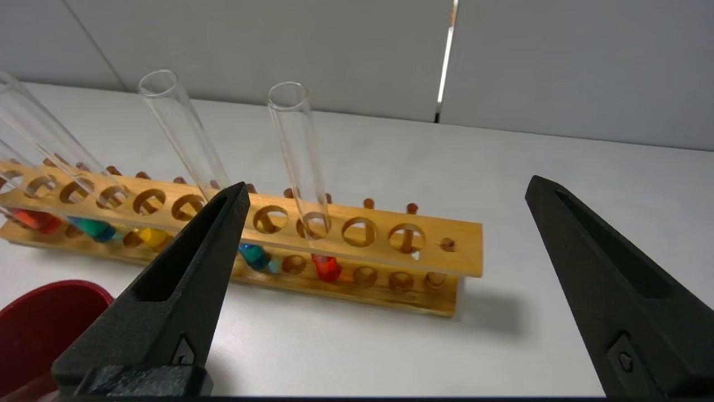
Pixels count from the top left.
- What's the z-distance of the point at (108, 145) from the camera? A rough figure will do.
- 41cm.
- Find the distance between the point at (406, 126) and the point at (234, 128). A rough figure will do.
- 20cm.
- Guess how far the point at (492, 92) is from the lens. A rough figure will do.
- 36cm.
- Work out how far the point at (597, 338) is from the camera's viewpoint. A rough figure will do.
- 9cm.
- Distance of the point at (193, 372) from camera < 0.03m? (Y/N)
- N.
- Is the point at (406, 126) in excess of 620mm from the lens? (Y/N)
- N.
